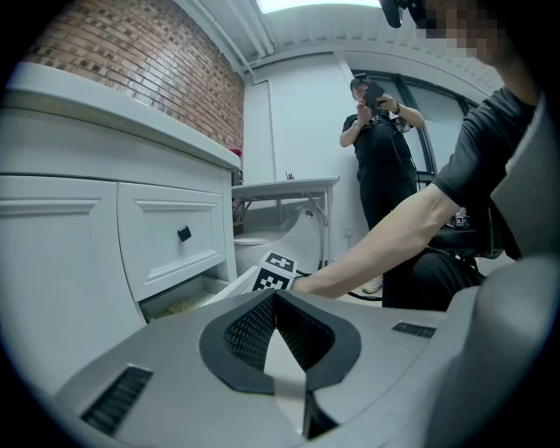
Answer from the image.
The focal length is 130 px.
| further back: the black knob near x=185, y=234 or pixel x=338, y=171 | Pixel x=338, y=171. |
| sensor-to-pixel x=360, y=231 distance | 110 cm. |
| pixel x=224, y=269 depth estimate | 41 cm. |
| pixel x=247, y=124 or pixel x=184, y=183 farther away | Pixel x=247, y=124. |
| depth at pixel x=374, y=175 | 72 cm. |
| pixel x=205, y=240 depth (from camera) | 33 cm. |
